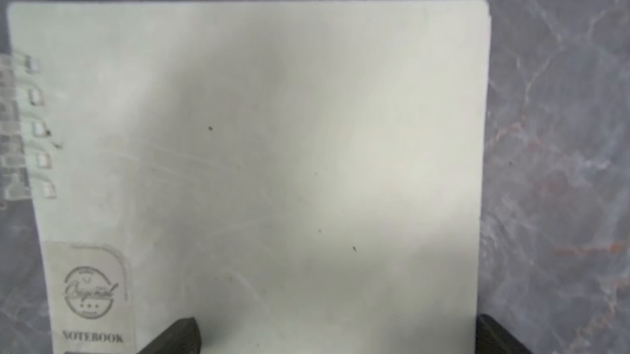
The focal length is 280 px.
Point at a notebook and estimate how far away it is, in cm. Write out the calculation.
Position in the image: (264, 133)
Opposite edges: (35, 219), (479, 219)
Size in pixels = 479 - 35 = 444 px
Real size ≈ 15.3 cm
Distance from the camera = focal length · real size / size in pixels = 280 · 15.3 / 444 = 9.6 cm
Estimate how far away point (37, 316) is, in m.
0.108
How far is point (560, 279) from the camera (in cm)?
9.6
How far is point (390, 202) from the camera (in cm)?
9.2
